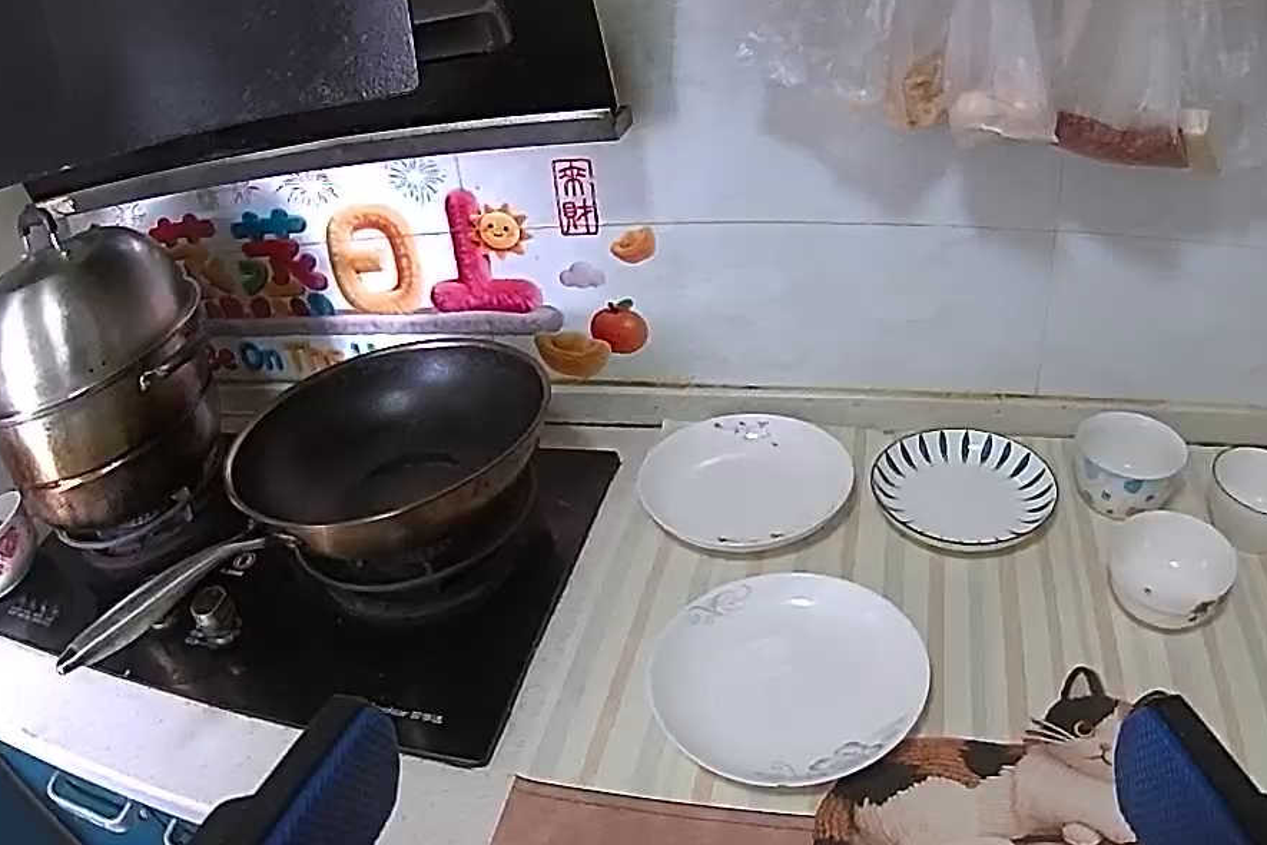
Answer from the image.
I'm curious, is the blue-striped plate near (965, 484) wider than 10 cm? Answer in JSON.
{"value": true}
Is the stove near (347, 632) to the left or right of the blue-striped plate near (965, 484) in the image? Answer in JSON.
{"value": "left"}
With the large white plate near (790, 678) as the reference, is the plain white bowl near (1263, 496) down or up on screen? Answer in JSON.
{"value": "up"}
The steel pot near (89, 374) stays put; if you carried the flowered bowl near (1173, 567) there, would you move it right or left across the image? Answer in JSON.
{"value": "left"}
Should the black wok near (390, 460) be slid right or left to be centred horizontally, assuming the camera doesn't move? Answer in JSON.
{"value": "right"}
